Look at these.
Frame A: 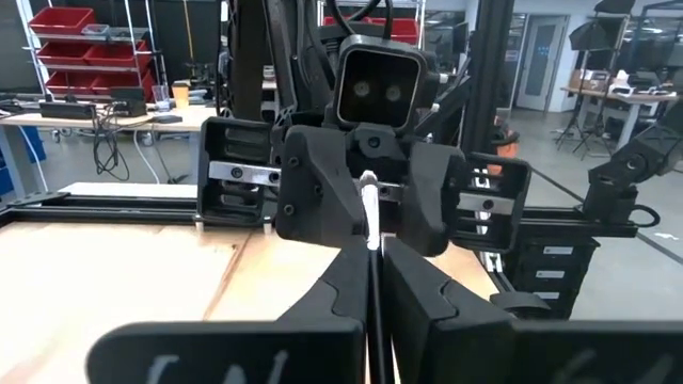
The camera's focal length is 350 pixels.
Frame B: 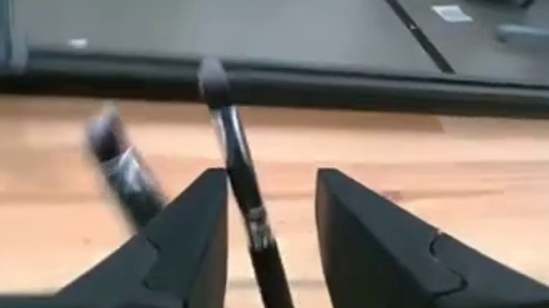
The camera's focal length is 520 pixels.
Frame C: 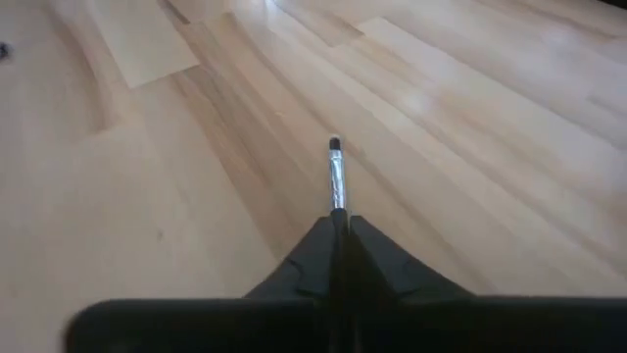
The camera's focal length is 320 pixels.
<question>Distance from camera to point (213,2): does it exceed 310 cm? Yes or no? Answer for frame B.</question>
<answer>No.</answer>
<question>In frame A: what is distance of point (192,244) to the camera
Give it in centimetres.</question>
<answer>The camera's distance to point (192,244) comes out to 49.9 cm.</answer>
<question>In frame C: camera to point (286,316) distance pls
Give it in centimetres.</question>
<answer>Seen from the camera, point (286,316) lies at a depth of 3.4 cm.</answer>
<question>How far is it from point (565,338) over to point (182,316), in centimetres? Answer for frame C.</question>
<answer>The straight-line distance between point (565,338) and point (182,316) is 4.3 cm.</answer>
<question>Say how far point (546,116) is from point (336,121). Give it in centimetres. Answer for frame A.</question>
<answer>In the real scene, point (546,116) and point (336,121) are separated by 487.7 cm, point to point.</answer>
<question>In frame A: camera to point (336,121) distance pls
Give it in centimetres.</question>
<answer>In camera coordinates, point (336,121) has a depth of 21.0 cm.</answer>
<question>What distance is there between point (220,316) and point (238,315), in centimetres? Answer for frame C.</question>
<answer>The real-world distance between point (220,316) and point (238,315) is approximately 0.2 cm.</answer>
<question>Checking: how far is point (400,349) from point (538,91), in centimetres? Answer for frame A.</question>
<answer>The real-world distance between point (400,349) and point (538,91) is approximately 506.9 cm.</answer>
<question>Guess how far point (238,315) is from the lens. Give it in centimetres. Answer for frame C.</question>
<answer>The range from the camera to point (238,315) is 3.4 cm.</answer>
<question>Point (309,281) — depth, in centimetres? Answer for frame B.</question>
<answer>From where the picture was taken, point (309,281) is about 22.1 cm away.</answer>
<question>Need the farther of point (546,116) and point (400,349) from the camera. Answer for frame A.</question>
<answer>Depth comparison of point (546,116) and point (400,349): the farther is point (546,116).</answer>
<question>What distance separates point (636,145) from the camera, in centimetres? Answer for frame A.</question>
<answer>The camera sees point (636,145) at a depth of 51.0 cm.</answer>
